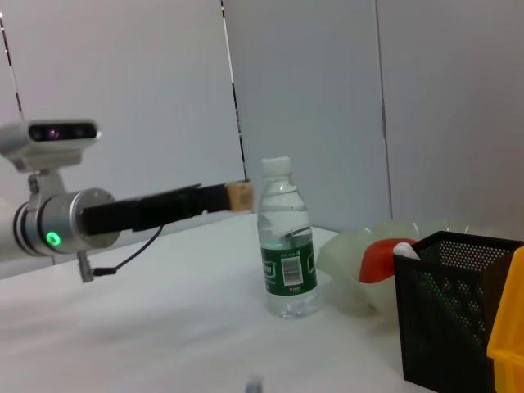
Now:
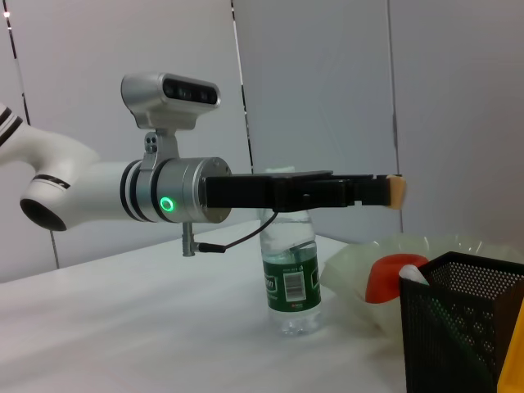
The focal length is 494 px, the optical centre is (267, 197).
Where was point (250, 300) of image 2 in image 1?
[248, 287]
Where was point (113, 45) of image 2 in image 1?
[104, 43]
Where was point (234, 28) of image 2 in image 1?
[223, 25]
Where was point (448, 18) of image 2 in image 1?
[432, 11]
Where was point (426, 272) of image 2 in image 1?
[418, 250]
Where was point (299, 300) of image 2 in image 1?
[296, 284]
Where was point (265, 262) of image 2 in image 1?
[263, 249]
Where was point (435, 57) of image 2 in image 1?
[421, 50]
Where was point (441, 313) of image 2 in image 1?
[433, 285]
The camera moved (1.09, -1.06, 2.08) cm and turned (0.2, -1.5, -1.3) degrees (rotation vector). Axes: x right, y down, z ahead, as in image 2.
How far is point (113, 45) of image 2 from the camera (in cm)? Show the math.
Same point in image 1: (104, 43)
Lens distortion: small
Corrected for the turn = (104, 43) rotated by (-0.2, 1.5, 1.3) degrees = (122, 43)
Parallax in x = 122 − 113 = 9 px, too small to triangulate
Depth by eye ≈ 89.2 cm
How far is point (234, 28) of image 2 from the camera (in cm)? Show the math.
Same point in image 1: (223, 25)
Lens distortion: small
Corrected for the turn = (223, 25) rotated by (-0.2, 1.5, 1.3) degrees = (240, 26)
Parallax in x = 240 − 234 = 6 px, too small to triangulate
Depth by eye ≈ 99.3 cm
